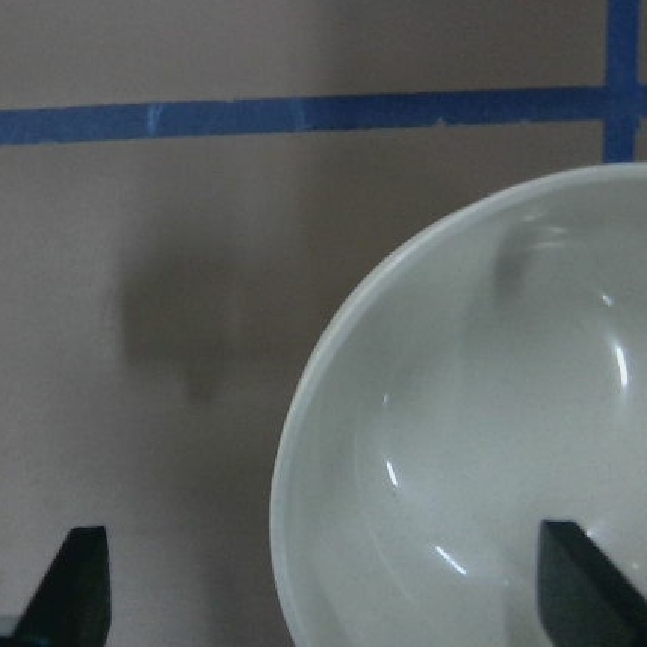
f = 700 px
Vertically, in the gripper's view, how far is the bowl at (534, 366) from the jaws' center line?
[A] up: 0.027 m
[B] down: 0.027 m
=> A
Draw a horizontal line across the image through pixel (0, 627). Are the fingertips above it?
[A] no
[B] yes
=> B
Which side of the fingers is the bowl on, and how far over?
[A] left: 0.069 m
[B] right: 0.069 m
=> B
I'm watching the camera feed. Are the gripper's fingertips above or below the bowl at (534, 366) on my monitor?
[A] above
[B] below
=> B
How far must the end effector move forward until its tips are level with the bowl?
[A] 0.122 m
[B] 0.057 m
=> B
